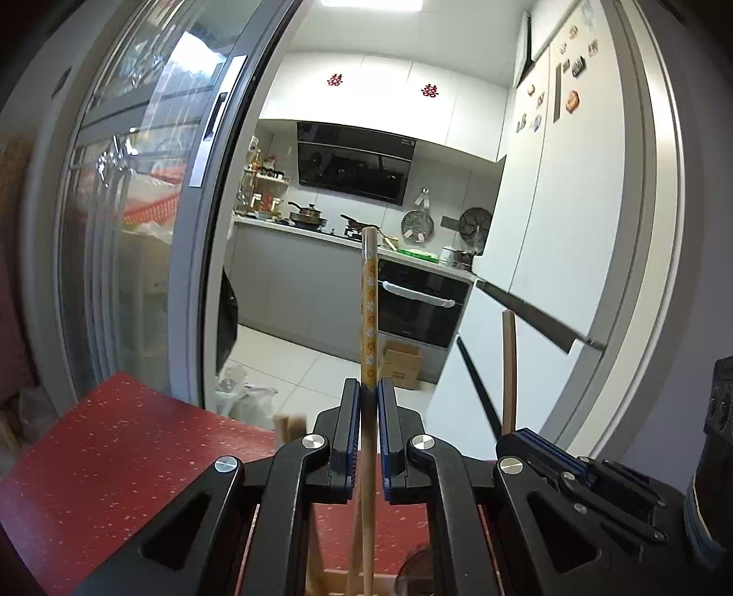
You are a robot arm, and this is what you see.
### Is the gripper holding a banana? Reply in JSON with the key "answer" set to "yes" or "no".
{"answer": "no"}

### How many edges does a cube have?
12 edges

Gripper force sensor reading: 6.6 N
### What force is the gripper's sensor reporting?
6.6 N

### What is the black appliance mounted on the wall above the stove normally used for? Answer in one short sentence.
It is used to draw away smoke and steam from cooking.

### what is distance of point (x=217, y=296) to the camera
Somewhere near 41.7 cm.

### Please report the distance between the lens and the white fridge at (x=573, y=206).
Estimated at 48.4 cm.

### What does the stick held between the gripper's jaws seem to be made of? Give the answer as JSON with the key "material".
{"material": "wood"}

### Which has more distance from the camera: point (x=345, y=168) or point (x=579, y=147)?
That would be point (x=345, y=168).

